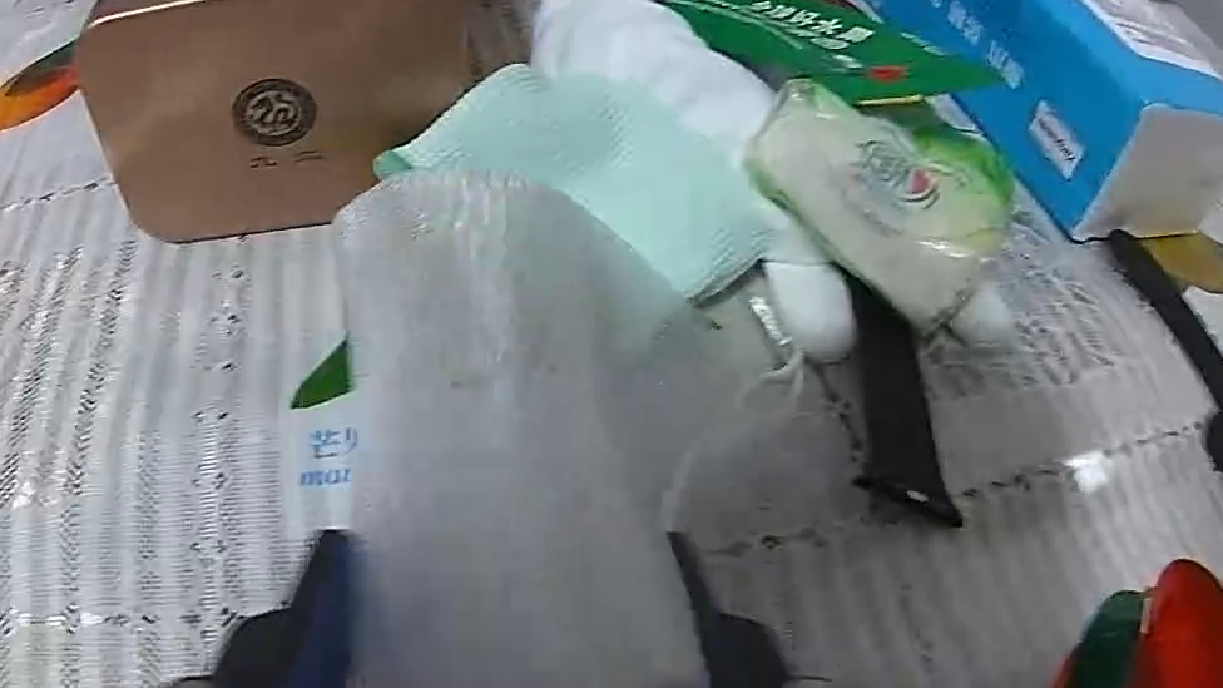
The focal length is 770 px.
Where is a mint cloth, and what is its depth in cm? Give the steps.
Pixel: (598, 140)
Edges: (451, 109), (767, 232)
Size in the image = sqrt((767 - 451)^2 + (232 - 109)^2) = 339 px
Real size ≈ 7.1 cm
Depth = focal length * real size / size in the image = 770 * 7.1 / 339 = 16.1 cm
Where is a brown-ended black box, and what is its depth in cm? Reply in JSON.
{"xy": [277, 21], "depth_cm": 13.5}
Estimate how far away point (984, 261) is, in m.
0.127
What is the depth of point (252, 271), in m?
0.168
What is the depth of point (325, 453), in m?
0.139
